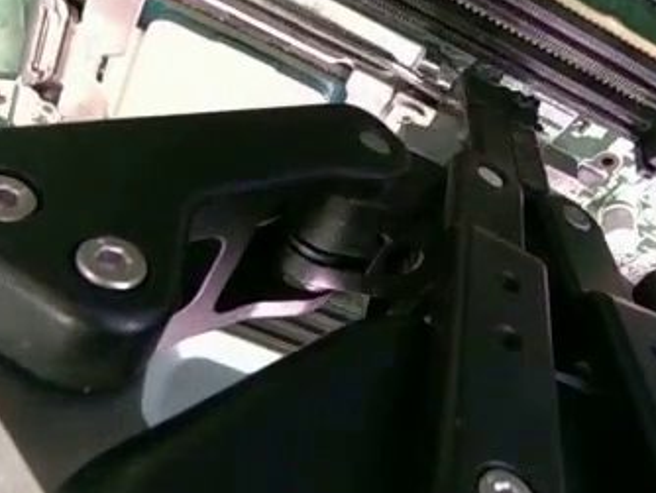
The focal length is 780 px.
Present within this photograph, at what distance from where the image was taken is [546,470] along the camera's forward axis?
6.8 centimetres

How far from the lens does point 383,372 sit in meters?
0.081

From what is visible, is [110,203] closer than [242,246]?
Yes

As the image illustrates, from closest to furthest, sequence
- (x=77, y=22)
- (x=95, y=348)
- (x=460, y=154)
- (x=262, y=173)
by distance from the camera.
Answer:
(x=95, y=348) < (x=262, y=173) < (x=460, y=154) < (x=77, y=22)

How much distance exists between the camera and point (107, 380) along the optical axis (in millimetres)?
76

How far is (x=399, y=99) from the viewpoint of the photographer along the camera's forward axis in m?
0.156

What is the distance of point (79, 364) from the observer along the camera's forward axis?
7.4 centimetres

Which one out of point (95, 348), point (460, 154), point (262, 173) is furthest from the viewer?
point (460, 154)

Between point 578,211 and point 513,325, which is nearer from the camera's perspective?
point 513,325

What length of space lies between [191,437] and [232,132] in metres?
0.046

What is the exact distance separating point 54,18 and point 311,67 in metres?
0.052

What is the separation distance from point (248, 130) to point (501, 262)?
0.121ft

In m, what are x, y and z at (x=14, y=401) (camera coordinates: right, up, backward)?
(-0.027, -0.013, -0.073)

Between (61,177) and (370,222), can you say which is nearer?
(61,177)

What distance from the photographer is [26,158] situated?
3.27 inches

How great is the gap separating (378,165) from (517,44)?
53mm

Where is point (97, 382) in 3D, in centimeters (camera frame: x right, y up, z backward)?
(-2.1, -1.2, -7.6)

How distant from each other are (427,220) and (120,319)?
51 mm

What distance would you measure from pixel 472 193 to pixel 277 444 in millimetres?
54

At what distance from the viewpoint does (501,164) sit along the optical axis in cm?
12.5

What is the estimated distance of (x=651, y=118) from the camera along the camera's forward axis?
0.148 metres

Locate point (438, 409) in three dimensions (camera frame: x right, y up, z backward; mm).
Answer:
(10, -15, -71)

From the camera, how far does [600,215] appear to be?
174 mm
